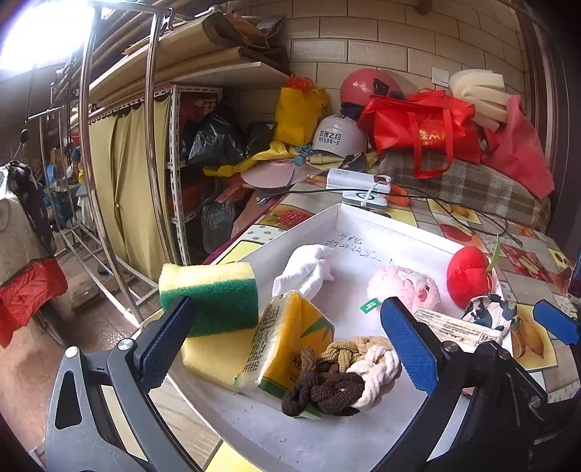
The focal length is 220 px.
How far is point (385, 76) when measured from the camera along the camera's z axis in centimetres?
59.8

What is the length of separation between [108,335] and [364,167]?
1496mm

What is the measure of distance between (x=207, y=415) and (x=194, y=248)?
99.4cm

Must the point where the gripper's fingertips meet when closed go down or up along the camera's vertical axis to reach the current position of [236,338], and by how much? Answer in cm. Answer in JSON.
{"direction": "down", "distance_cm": 2.9}

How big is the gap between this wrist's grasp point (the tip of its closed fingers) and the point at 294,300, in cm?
0.9

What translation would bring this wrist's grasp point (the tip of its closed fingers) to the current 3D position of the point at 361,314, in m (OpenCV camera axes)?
(0.068, 0.036, 0.060)

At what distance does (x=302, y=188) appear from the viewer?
476 mm

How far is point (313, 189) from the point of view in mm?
476

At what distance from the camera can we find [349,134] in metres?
0.712

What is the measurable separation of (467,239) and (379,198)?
211 millimetres

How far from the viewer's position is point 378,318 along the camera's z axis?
18.6 centimetres

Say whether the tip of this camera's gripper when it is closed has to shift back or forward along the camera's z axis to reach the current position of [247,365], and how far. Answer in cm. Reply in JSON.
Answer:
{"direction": "back", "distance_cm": 1.9}

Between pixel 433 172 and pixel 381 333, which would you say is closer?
pixel 381 333

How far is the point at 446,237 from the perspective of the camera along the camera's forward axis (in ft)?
1.107

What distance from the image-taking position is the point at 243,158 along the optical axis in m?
0.795

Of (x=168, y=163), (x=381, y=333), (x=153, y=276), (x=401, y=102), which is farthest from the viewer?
(x=153, y=276)

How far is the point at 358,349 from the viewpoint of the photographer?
10.6cm

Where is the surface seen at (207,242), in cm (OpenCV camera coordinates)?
(-36.1, 2.2, 95.8)

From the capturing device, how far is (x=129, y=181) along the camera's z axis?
0.903 meters

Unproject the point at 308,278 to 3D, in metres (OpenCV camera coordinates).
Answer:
(0.017, 0.034, 0.183)

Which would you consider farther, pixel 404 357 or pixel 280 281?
pixel 280 281

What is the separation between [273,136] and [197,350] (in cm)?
82.0

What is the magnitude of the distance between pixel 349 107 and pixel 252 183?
46.1 cm

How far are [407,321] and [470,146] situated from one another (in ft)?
2.403

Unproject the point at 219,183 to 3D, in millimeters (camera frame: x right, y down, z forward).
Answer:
(-316, -250, 978)

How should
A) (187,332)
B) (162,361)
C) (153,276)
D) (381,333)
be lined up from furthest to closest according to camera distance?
1. (153,276)
2. (381,333)
3. (187,332)
4. (162,361)

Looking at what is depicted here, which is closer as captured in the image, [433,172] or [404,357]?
[404,357]
